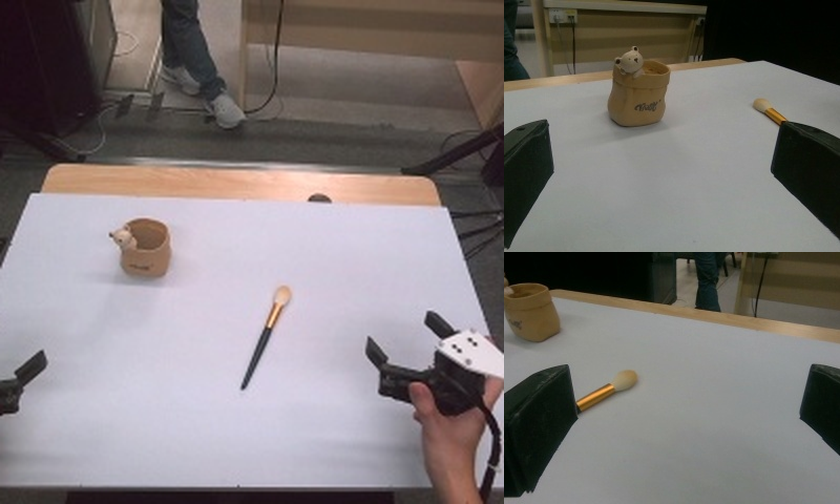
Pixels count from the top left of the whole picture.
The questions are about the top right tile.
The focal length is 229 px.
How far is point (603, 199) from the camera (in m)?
0.213
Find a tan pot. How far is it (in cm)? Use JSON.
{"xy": [639, 96], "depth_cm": 29.6}
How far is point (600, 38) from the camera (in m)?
1.625
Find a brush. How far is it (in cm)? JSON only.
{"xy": [767, 110], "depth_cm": 38.8}
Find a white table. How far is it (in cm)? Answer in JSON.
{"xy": [652, 173], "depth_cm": 24.8}
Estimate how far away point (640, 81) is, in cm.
28.6
